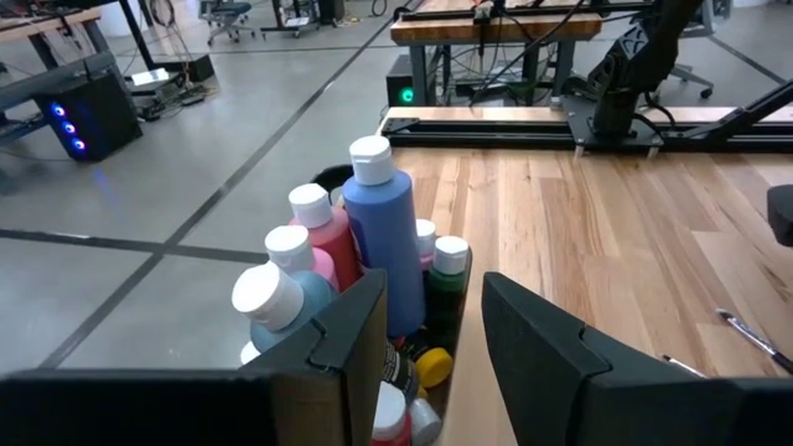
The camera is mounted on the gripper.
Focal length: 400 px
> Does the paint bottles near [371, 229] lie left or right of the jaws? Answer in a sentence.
Measured against the claw, the paint bottles near [371, 229] lie left.
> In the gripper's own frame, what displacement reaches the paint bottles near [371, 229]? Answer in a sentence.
Using the gripper's own axes, the move from the fingertips to the paint bottles near [371, 229] is 30 mm left, 43 mm down and 166 mm forward.
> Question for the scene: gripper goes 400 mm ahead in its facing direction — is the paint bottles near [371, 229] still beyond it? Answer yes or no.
No
